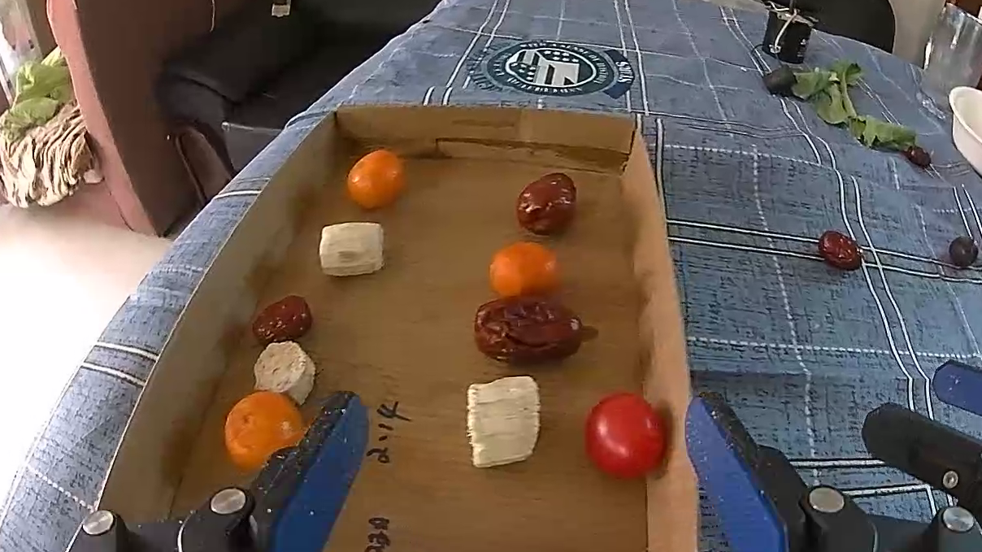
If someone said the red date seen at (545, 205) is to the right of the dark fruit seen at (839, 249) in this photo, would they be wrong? yes
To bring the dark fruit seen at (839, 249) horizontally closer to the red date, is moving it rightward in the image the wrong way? yes
